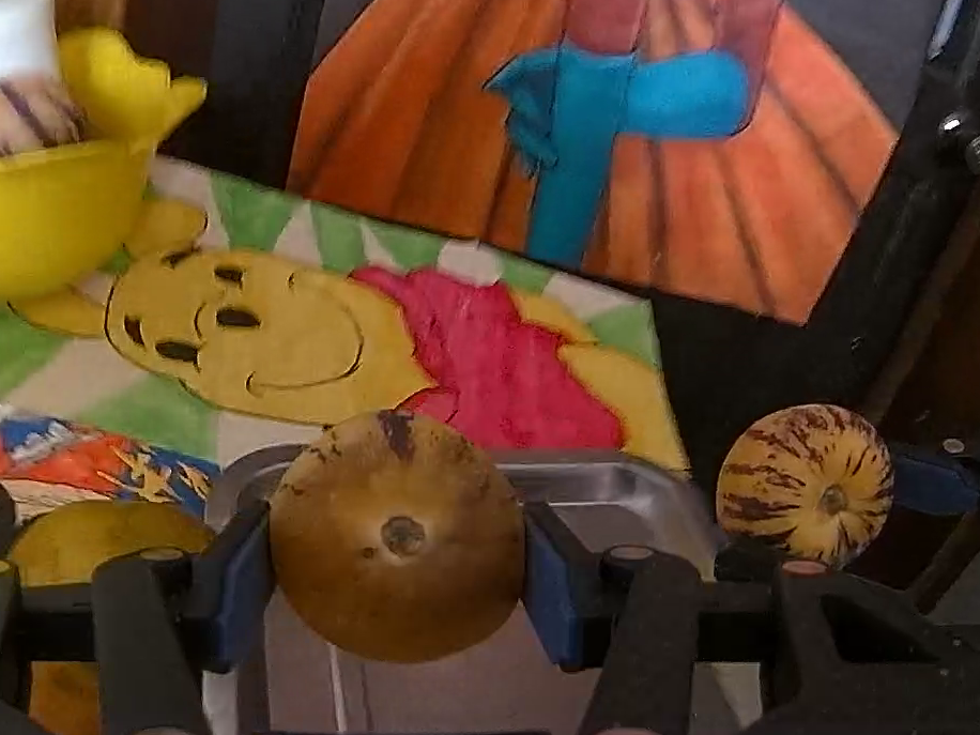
Input: Would the brown round fruit seen at (x=397, y=527) go between two walls 0.85 in apart?
Output: No
Input: What is the depth value of the brown round fruit seen at (x=397, y=527)?
Output: I'd estimate 4.7 in.
Input: If you measured straight from the brown round fruit seen at (x=397, y=527) to the striped fruit seen at (x=807, y=479) with a ruler, what would you get?
Output: My estimate is 5.1 in.
